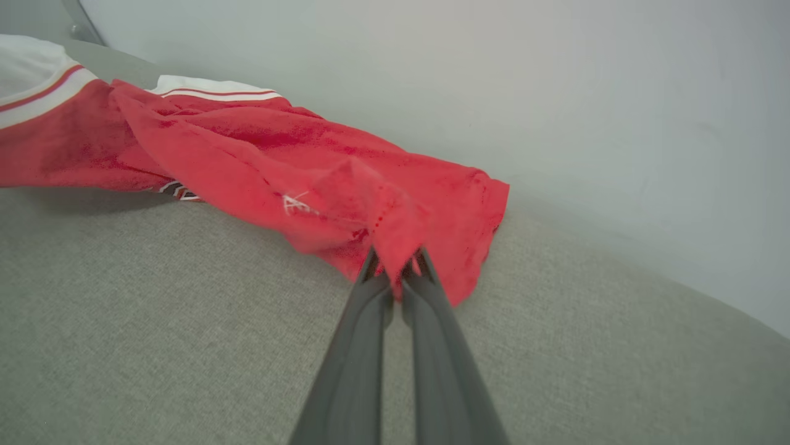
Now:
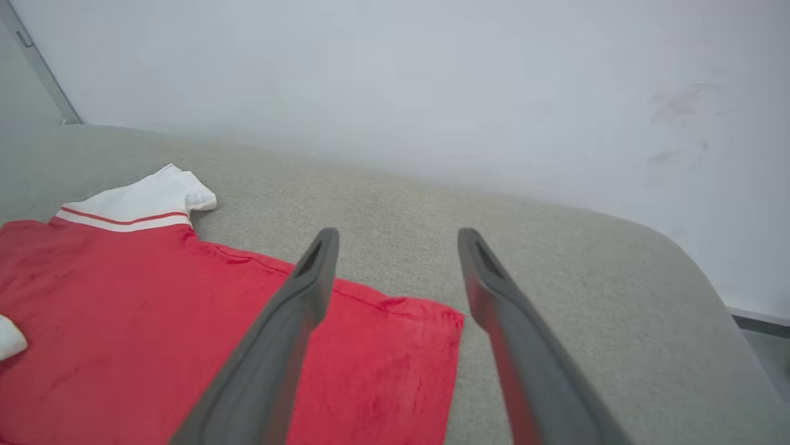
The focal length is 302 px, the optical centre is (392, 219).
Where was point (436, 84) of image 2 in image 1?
[537, 57]
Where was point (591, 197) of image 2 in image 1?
[707, 257]
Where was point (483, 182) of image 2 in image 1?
[562, 202]
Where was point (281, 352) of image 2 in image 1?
on the gripper
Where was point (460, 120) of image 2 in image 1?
[558, 116]
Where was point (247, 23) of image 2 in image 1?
out of view
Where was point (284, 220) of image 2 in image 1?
[266, 270]
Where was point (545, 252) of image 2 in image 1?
[669, 408]
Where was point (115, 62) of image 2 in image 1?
out of view
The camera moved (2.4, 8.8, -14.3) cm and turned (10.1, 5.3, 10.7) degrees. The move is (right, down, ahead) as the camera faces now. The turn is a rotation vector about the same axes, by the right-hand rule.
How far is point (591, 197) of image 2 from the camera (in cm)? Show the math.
In image 1: (707, 257)
Lens distortion: too large to triangulate
Depth by eye ≈ 56.4 cm
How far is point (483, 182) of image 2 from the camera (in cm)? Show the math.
In image 1: (562, 202)
Lens distortion: small
Without the rotation = (562, 202) rotated by (-10.1, -5.3, -10.7) degrees = (526, 227)
Shift in y = 227 - 182 = 45 px
Pixels from centre = 227 - 219 = 8 px
Depth = (focal length * move down - pixels from centre * move ahead) / shift = (302 * 8.8 - 8 * (-14.3)) / 45 = (2657.6 - (-114.4)) / 45 = 2772 / 45 = 61.6 cm
